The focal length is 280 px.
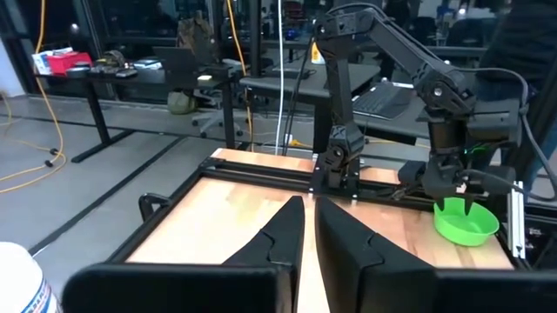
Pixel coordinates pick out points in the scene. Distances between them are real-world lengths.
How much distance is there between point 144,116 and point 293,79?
3.034 m

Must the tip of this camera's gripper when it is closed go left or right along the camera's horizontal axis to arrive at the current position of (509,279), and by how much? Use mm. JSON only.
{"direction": "right", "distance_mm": 18}

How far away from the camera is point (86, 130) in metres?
3.186

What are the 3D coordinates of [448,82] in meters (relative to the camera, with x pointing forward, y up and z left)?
(0.454, 0.126, -0.272)

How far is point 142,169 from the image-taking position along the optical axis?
8.177ft

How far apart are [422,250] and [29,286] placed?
60.4 centimetres

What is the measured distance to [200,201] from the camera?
691 millimetres

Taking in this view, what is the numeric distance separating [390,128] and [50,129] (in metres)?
3.767

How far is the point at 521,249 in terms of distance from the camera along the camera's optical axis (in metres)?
0.541

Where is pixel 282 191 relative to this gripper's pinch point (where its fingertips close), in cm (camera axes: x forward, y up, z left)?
(62.7, -6.4, 0.7)

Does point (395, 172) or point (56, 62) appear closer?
point (395, 172)

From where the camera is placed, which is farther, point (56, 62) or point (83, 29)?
point (83, 29)

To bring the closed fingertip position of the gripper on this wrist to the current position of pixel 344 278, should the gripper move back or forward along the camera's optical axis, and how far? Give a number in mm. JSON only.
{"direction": "back", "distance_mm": 40}

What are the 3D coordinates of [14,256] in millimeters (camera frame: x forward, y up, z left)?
(271, -93, 258)

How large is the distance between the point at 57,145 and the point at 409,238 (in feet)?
11.365

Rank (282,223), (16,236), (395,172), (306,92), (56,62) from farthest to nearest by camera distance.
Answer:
(56,62) > (16,236) > (306,92) > (395,172) > (282,223)

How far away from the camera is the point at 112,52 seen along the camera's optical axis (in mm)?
2478

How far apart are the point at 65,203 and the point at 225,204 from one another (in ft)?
6.611

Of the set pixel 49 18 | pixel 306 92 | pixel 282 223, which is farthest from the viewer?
pixel 49 18

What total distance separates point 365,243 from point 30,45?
17.965 ft

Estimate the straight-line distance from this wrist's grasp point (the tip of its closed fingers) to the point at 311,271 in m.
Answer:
0.448

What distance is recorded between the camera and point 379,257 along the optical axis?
61 mm

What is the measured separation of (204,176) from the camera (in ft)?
2.584

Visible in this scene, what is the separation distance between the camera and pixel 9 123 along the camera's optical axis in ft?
10.981

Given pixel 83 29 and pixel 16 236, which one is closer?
pixel 16 236

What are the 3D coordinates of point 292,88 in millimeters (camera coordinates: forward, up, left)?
(1113, 282, -46)

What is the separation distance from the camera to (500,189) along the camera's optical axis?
1.542 feet
